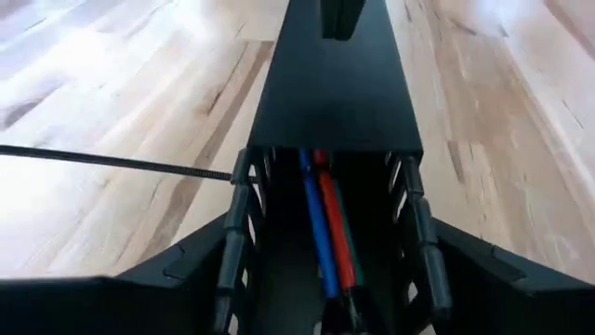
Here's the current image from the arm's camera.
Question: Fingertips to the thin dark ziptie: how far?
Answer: 18.6 cm from the fingertips.

